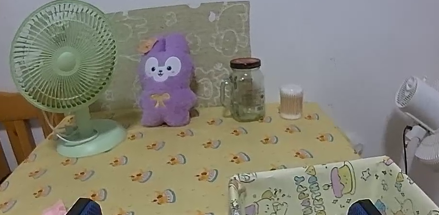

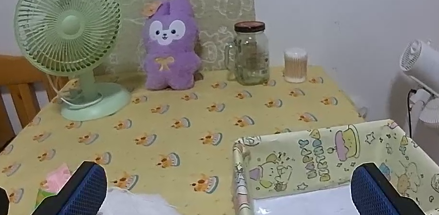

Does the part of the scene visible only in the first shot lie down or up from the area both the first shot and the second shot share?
Up.
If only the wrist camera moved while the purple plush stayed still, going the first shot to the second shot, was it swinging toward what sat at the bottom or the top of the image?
The bottom.
